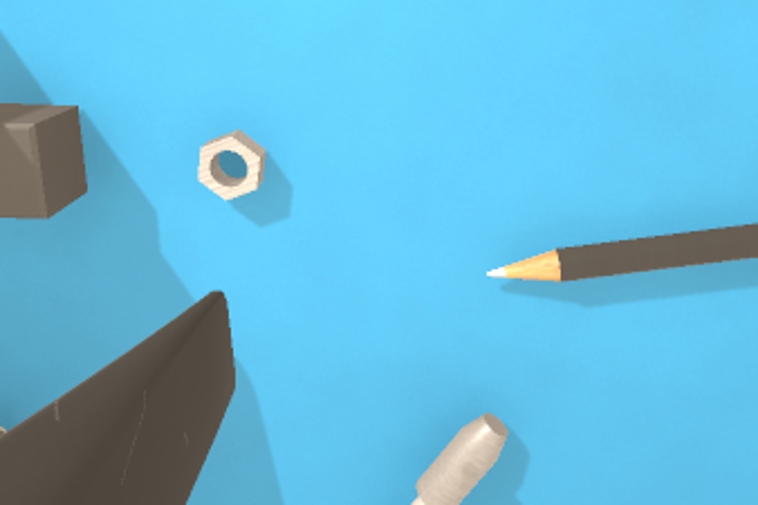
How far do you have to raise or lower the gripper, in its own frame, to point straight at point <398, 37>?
Up: 4.1 cm.
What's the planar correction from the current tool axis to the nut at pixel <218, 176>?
Left: 5.9 cm and up: 1.0 cm.
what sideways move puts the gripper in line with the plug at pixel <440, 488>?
Left: 0.9 cm.
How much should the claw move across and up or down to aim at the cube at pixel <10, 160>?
Left: 9.4 cm and up: 1.9 cm.
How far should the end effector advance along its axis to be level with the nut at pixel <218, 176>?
5.2 cm.
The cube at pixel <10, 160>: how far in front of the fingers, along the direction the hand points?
3.5 cm.
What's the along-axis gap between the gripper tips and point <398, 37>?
5.6 cm.
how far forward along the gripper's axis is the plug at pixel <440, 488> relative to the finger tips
4.7 cm.
